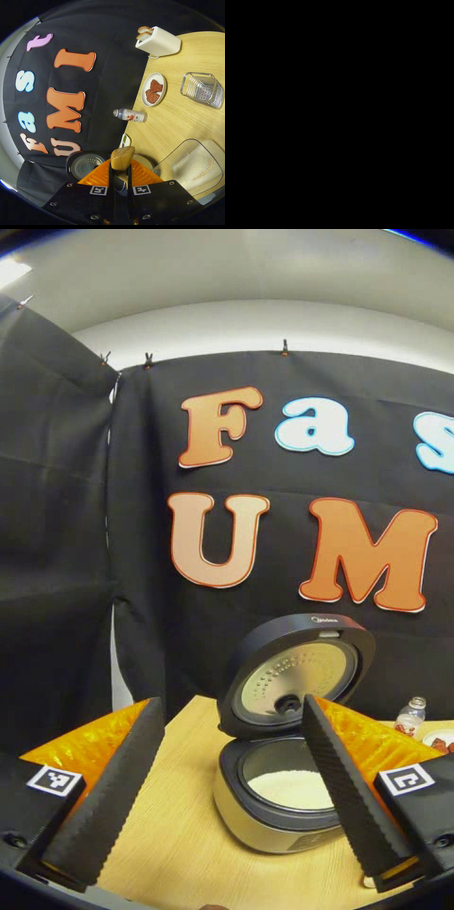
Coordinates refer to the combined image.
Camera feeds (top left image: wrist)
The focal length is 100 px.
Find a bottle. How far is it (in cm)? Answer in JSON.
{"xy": [130, 115], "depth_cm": 51.9}
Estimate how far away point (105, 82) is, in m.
0.669
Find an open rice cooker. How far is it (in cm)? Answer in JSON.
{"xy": [83, 164], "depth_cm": 41.1}
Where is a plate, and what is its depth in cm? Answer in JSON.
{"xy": [154, 89], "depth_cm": 50.6}
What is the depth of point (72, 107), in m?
0.683
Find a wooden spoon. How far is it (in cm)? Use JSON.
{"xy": [122, 158], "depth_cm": 10.8}
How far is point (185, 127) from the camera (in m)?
0.291
